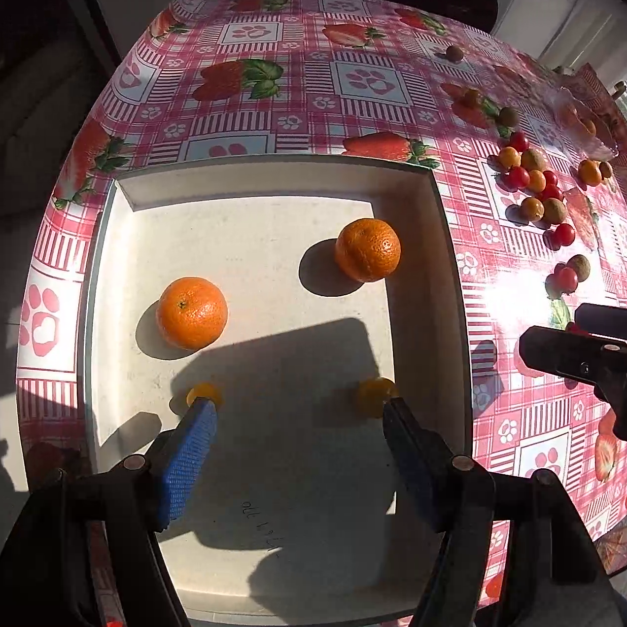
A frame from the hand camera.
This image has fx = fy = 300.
Is the small orange fruit at x=365, y=245 narrow enough to fit in a gripper that opens to 0.8 in? Write 1 for yes and 0 for no. 0
Camera directions only: what left/right, up/down and forward/back move takes the tray at x=300, y=525 to the small orange fruit at x=365, y=245? 1.4 in to the right, 6.6 in up and 0.0 in back.
